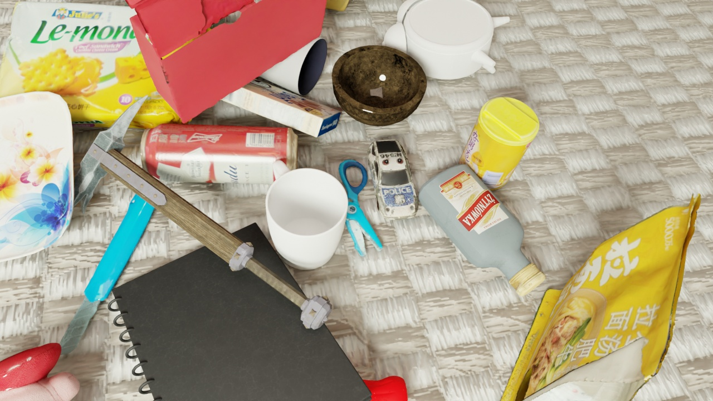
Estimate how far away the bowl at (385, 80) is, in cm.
67.0
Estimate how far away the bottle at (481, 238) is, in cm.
57.7
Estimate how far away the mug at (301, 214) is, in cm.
54.5
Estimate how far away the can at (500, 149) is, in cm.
60.7
